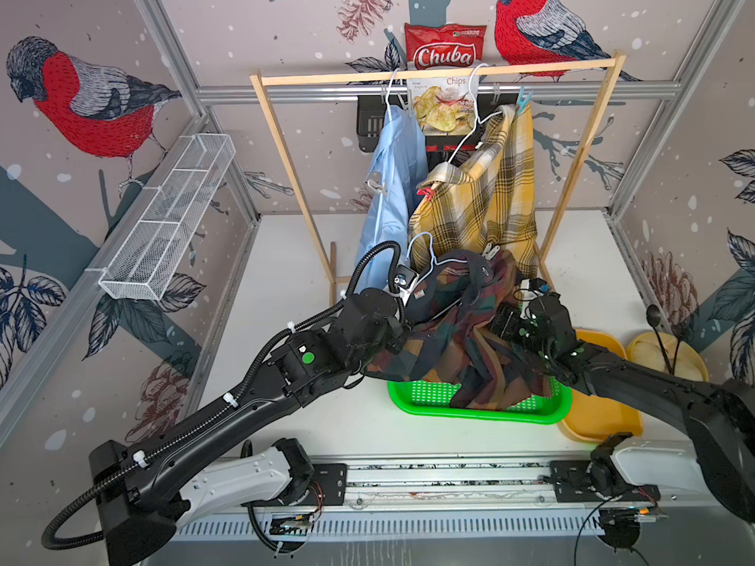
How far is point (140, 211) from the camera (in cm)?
73.5
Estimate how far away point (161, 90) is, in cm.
85.4
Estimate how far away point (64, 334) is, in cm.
57.0
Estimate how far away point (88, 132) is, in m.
0.67
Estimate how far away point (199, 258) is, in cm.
99.0
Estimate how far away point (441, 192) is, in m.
0.74
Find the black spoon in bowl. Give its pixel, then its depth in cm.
(653, 312), 90.3 cm
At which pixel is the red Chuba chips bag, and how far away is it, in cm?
(442, 106), 87.6 cm
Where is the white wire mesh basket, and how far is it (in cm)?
(149, 259), 72.1 cm
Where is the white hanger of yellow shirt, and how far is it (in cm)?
(495, 114), 73.1 cm
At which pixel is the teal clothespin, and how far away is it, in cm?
(523, 102), 79.0 cm
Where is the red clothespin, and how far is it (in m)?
(429, 192), 0.695 m
